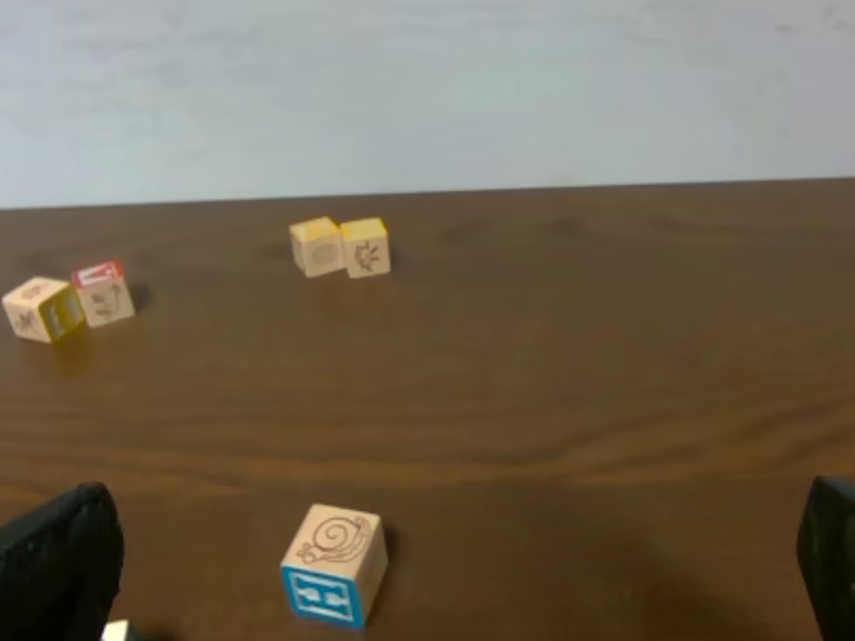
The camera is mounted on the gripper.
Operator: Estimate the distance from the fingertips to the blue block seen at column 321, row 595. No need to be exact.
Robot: Looks like 7 in.
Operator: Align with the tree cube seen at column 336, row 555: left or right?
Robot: Pretty sure it's left.
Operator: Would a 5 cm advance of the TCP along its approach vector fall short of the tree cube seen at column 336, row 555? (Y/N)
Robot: Y.
